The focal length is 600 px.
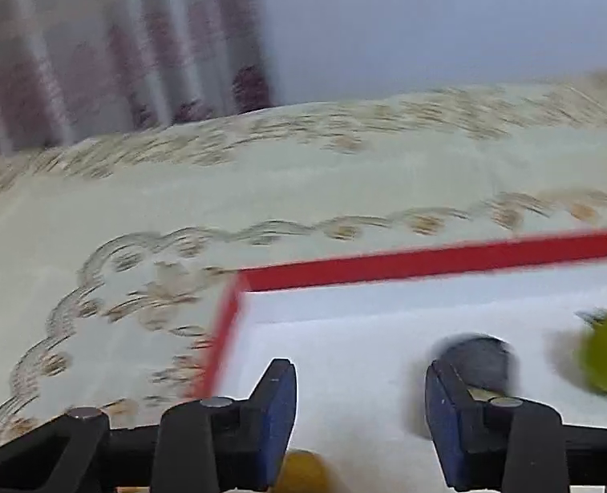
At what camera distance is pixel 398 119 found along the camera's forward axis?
529 millimetres

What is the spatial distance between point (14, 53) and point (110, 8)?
0.223 metres

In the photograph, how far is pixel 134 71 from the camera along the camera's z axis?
1.088 m

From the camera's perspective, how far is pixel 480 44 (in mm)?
1094

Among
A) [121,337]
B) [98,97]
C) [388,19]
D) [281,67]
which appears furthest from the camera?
[281,67]

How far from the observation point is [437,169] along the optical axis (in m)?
0.434

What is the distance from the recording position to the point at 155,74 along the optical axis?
114.1 centimetres

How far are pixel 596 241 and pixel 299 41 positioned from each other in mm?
1086

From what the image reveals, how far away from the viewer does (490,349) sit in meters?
0.221

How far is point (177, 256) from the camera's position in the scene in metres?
0.392

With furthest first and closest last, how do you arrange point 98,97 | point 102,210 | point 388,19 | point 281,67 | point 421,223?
1. point 281,67
2. point 388,19
3. point 98,97
4. point 102,210
5. point 421,223

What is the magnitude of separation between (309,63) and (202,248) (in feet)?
3.187

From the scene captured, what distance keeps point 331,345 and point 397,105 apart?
13.23 inches

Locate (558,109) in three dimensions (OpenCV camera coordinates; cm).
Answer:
(23.2, -12.6, 50.4)

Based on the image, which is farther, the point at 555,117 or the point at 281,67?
the point at 281,67

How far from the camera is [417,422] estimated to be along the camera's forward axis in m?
0.239

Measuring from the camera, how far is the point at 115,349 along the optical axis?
0.319 metres

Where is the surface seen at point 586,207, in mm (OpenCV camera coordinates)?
(182, -25, 357)

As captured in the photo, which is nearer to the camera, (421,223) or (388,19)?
(421,223)

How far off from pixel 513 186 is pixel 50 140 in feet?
2.600

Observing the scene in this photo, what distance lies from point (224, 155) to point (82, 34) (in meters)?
0.577

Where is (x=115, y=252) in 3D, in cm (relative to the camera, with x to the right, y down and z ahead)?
(-13.3, 0.5, 41.1)

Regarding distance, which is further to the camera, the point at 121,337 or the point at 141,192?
the point at 141,192
